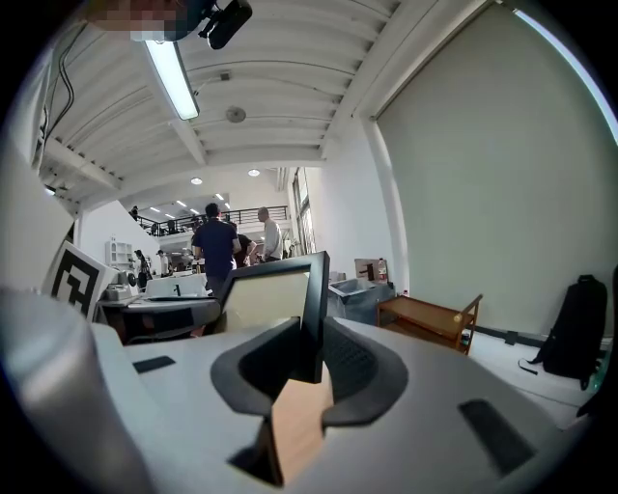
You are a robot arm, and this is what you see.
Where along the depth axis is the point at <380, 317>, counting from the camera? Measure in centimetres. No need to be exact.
112 centimetres
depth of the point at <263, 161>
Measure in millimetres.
2059 millimetres
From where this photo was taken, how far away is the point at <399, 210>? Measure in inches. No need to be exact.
50 inches
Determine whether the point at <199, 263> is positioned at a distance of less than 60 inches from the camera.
Nope
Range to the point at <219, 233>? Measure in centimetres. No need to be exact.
162 centimetres
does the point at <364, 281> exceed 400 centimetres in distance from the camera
Nope
